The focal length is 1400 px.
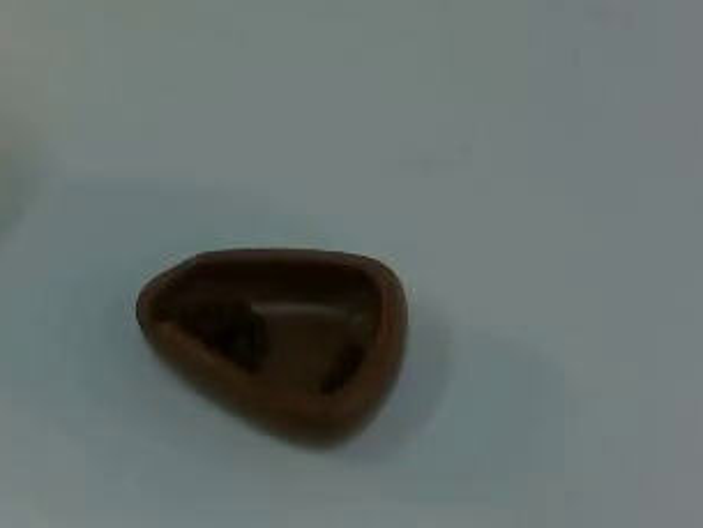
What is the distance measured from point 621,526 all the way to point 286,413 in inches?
4.45

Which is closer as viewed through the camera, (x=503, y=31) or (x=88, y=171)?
(x=88, y=171)

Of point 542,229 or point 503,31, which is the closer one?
point 542,229

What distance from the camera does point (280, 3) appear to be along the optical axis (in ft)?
2.109

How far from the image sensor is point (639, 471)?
1.546ft

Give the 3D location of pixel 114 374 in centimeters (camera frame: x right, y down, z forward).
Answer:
(-8.5, 3.9, 49.5)

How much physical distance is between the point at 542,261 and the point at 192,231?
5.27 inches

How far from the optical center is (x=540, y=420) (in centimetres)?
48.5

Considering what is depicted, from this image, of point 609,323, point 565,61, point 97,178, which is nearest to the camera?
point 609,323

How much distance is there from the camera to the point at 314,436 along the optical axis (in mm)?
478

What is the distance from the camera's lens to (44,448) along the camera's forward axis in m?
0.472

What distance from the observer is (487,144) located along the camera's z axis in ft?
1.902

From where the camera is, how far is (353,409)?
46.5cm

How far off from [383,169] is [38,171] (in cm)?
14.0

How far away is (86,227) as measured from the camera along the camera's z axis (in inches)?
21.42

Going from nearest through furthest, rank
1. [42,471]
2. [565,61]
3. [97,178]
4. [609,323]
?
[42,471] → [609,323] → [97,178] → [565,61]

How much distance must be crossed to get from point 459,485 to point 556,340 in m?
0.073

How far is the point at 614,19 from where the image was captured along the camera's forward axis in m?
0.635

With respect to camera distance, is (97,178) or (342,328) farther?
(97,178)

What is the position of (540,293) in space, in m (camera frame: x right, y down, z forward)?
(0.069, 0.011, 0.525)

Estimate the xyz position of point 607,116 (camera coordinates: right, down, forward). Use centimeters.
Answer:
(10.4, -6.0, 59.1)

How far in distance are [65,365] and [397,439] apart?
122mm

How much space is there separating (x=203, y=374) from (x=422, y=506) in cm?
8.6
